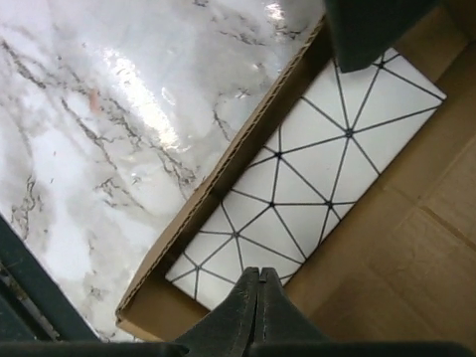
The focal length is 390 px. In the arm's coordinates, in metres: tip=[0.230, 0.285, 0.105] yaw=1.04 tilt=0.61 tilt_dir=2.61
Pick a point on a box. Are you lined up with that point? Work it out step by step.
Box: at (465, 248)
Where the gripper would land if lowered straight down: (265, 236)
Error right in the picture ≈ 0.081 m
Error up in the picture ≈ 0.009 m (measured parallel to the ground, though from here the point appears below the landing spot)
Picture right, in the arm's axes = (cos(yaw), sin(yaw)) = (cos(1.04), sin(1.04)) = (0.506, 0.862)
Picture up, in the arm's axes = (-sin(yaw), cos(yaw)) = (-0.862, 0.506)
Move = error right · picture right + error up · picture up = 0.081 · (0.506, 0.862) + 0.009 · (-0.862, 0.506) = (0.033, 0.074) m
Target = tip + move = (0.230, 0.285) + (0.033, 0.074) = (0.263, 0.359) m
Length of the move = √(0.033² + 0.074²) = 0.081 m
Lined up (within 0.02 m)? 0.081 ≥ 0.02, so no
